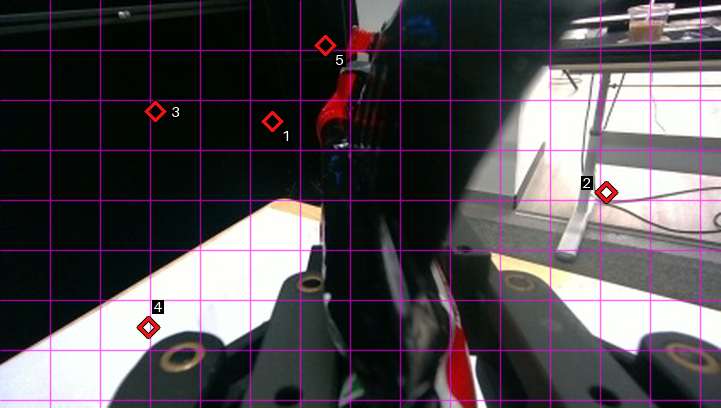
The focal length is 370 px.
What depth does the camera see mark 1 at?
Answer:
1.47m.
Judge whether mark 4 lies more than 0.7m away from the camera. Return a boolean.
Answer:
False
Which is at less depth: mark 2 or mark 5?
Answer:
Mark 5.
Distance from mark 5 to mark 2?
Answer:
1.49m.
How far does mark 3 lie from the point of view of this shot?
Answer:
1.16m.
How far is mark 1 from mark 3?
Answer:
0.43m.
